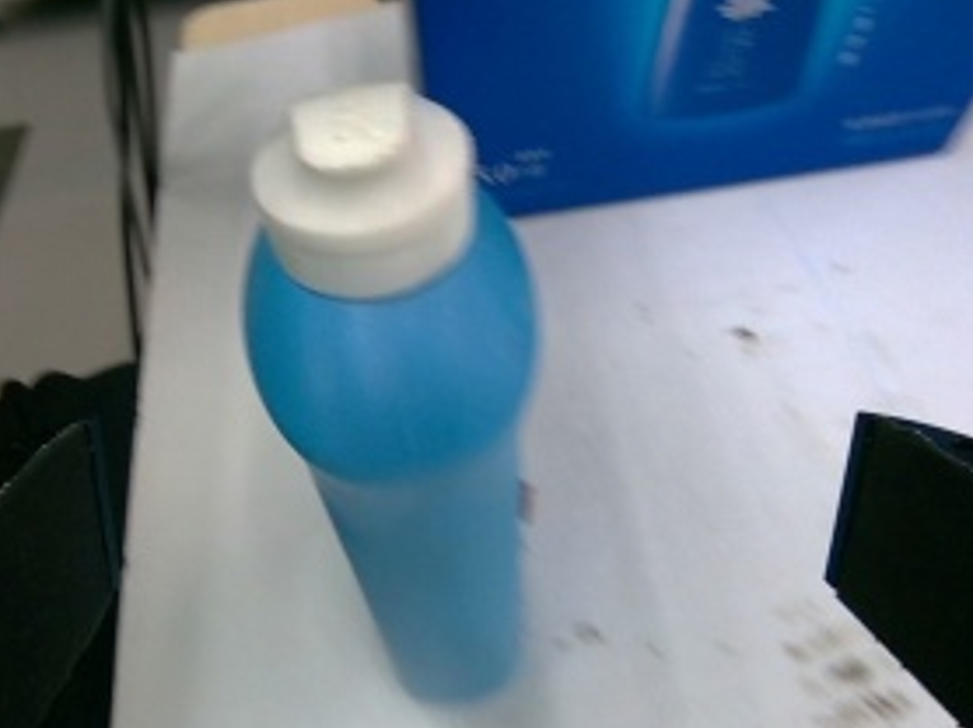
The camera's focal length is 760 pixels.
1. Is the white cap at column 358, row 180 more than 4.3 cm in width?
no
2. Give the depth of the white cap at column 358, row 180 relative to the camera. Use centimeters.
10.0
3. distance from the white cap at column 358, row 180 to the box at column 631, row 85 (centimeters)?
25.4
